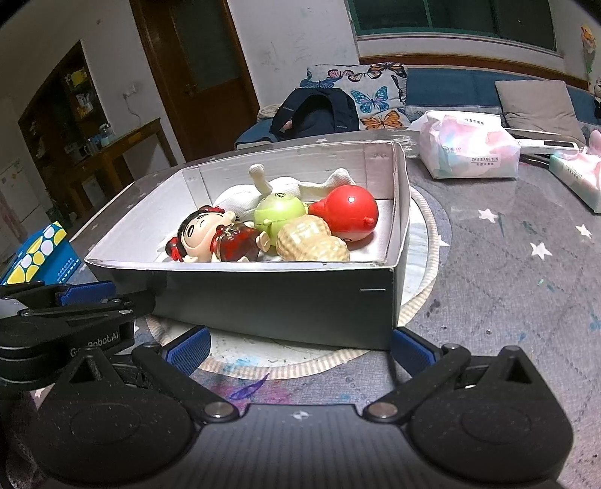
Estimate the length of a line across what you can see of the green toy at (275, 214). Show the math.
Real size ≈ 4.2 cm
Endpoints: (260, 230), (294, 196)
Size in the image = √((294 - 260)² + (230 - 196)²) = 48 px
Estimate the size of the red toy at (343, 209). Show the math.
Real size ≈ 4.7 cm
Endpoints: (331, 190), (362, 238)
Size in the image = √((362 - 331)² + (238 - 190)²) = 57 px
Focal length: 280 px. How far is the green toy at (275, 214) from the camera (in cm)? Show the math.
Depth = focal length × real size / size in the image = 280 × 4.2 / 48 = 24.5 cm
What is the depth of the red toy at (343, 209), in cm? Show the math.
Depth = focal length × real size / size in the image = 280 × 4.7 / 57 = 23.1 cm
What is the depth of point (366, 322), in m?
0.149
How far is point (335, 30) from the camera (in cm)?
138.8
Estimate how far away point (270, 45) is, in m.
1.536
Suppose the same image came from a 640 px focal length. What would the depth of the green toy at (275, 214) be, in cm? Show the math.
Depth = focal length × real size / size in the image = 640 × 4.2 / 48 = 56.0 cm
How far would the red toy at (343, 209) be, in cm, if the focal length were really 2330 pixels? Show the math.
Depth = focal length × real size / size in the image = 2330 × 4.7 / 57 = 192.1 cm
